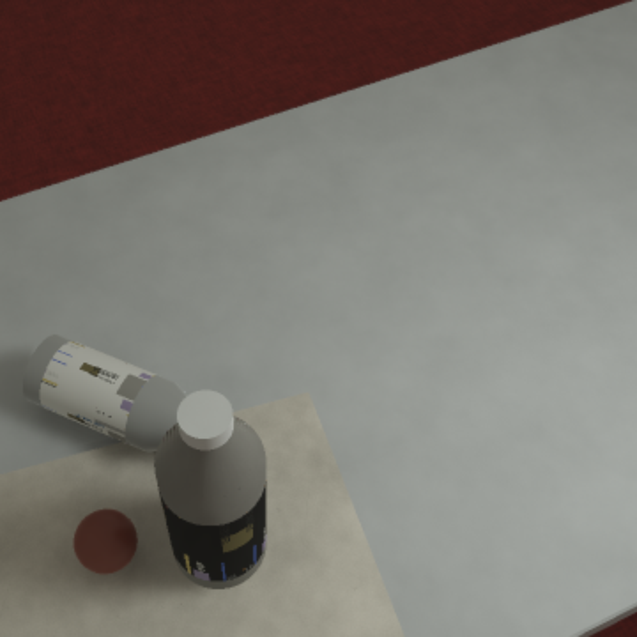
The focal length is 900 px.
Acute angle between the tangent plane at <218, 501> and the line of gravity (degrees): 28 deg
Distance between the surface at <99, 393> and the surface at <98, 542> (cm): 10.7 cm
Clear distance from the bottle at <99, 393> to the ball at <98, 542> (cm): 5.0 cm
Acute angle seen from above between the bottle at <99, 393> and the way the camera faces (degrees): 71 deg
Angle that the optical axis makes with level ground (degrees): 54 deg
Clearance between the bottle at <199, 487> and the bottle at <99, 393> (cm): 2.1 cm
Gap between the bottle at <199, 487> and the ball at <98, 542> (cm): 2.2 cm
